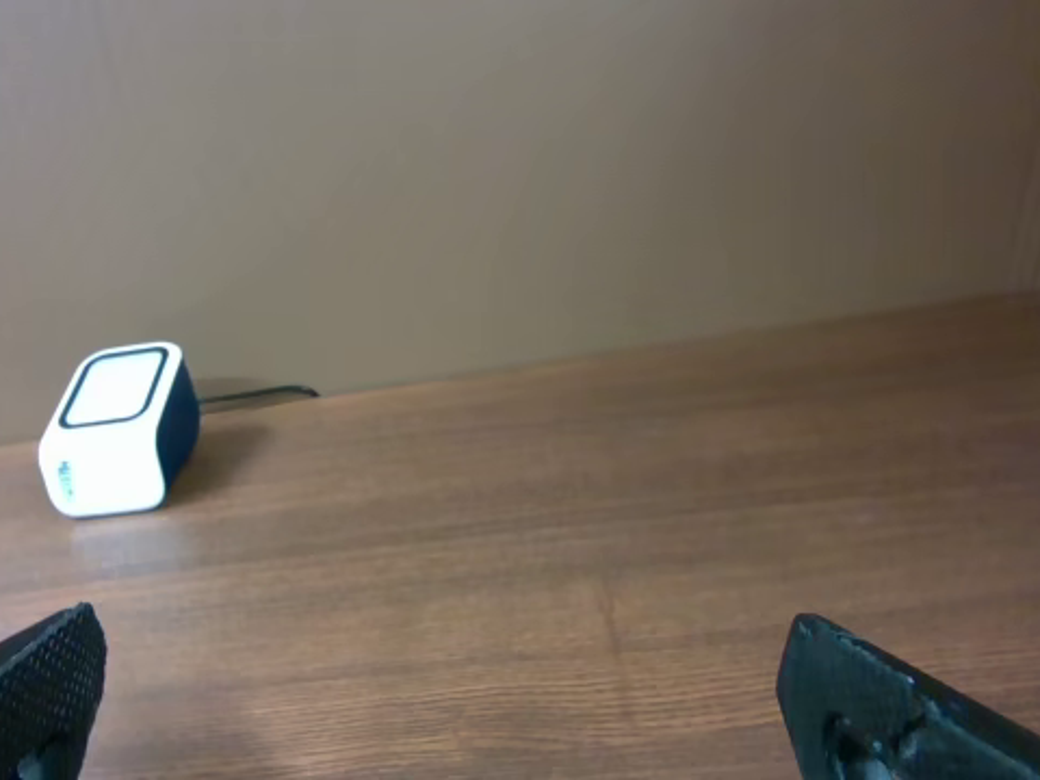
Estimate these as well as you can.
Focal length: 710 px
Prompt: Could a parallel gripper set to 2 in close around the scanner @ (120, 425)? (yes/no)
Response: No

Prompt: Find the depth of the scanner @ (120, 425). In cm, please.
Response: 49.6 cm

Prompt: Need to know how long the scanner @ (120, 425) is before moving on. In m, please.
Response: 0.145 m

